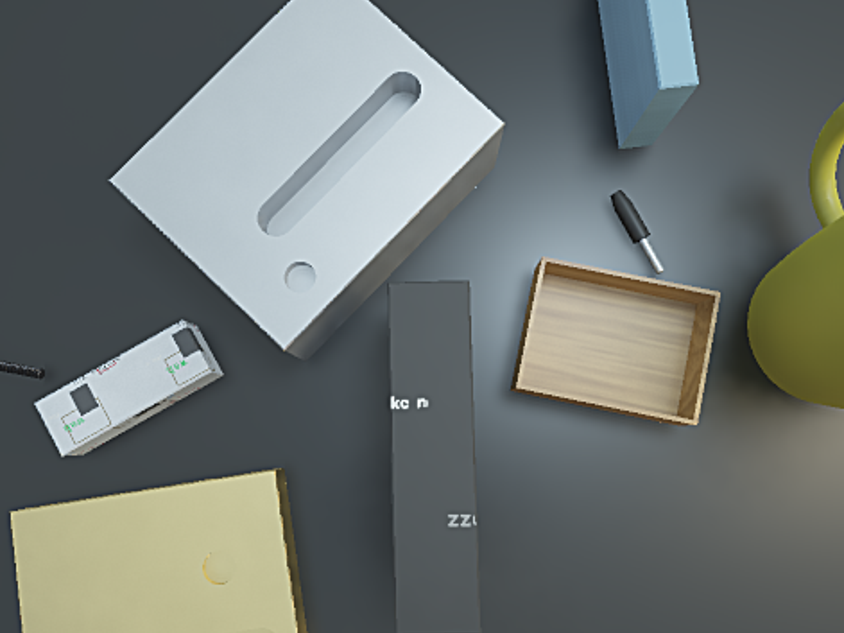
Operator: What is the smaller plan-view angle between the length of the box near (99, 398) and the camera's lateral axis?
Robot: about 30 deg
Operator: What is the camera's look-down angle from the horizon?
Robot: about 80 deg
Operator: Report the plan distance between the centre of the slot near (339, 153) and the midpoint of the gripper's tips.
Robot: about 0.156 m
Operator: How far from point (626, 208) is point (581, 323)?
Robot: about 0.057 m
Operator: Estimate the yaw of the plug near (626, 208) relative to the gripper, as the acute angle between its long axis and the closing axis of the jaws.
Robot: about 64 deg
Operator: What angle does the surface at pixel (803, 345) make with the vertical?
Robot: about 4 deg
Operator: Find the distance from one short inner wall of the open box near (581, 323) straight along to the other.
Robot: about 0.075 m
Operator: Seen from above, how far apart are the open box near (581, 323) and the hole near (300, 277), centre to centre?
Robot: about 0.137 m
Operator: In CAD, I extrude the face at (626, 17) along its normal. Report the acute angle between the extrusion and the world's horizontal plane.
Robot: about 0 deg
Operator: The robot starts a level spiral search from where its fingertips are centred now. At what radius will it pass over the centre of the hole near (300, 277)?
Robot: about 0.113 m
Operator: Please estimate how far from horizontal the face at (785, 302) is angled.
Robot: about 86 deg
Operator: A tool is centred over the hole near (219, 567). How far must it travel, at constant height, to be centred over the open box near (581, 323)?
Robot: about 0.200 m
